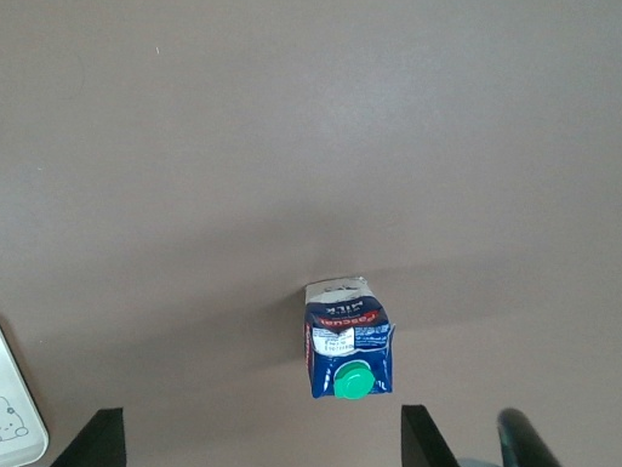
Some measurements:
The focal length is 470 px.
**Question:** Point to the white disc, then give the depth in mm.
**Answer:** I don't see any white disc in this image.

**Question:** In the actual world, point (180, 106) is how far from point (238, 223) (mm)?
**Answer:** 154 mm.

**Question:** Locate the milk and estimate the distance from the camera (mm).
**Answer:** (347, 352), 384 mm

